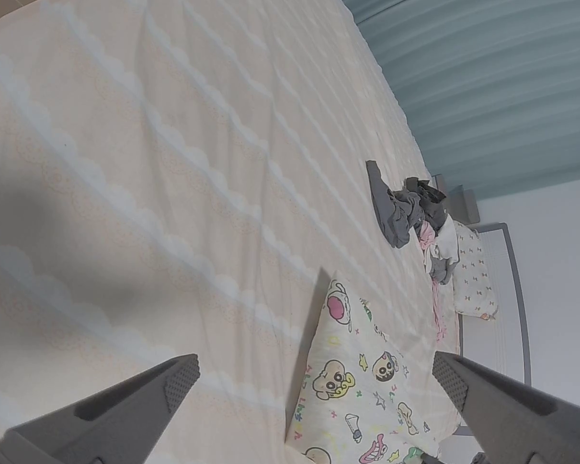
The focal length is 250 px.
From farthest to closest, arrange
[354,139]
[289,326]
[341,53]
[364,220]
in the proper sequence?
1. [341,53]
2. [354,139]
3. [364,220]
4. [289,326]

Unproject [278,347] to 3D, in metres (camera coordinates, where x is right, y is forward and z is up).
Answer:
(-0.013, 0.244, -0.120)

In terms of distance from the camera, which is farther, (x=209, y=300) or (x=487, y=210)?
(x=487, y=210)

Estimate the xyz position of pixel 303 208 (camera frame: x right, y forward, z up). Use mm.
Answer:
(18, 327, 32)

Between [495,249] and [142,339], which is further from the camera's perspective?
[495,249]

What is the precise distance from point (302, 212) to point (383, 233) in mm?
287

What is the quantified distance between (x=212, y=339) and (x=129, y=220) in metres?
0.11

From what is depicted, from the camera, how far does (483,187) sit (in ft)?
5.53

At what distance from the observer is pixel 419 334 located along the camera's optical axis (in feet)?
2.04

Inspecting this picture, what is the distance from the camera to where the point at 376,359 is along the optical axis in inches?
11.64

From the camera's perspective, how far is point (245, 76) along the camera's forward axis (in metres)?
0.28

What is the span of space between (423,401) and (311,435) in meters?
0.62

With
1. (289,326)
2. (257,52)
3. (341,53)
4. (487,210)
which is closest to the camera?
(289,326)

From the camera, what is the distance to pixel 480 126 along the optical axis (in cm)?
127.4

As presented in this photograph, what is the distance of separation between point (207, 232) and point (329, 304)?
0.540 ft

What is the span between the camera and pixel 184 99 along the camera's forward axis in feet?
0.71

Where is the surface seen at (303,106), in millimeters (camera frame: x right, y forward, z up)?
(20, 379, 205)

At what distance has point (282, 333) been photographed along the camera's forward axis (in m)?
0.25

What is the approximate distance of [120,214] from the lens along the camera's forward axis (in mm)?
160

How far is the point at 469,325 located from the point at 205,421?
1.76 m

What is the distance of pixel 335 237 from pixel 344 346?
16.6cm

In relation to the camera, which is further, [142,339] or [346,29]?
[346,29]

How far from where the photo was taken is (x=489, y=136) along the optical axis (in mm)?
1303
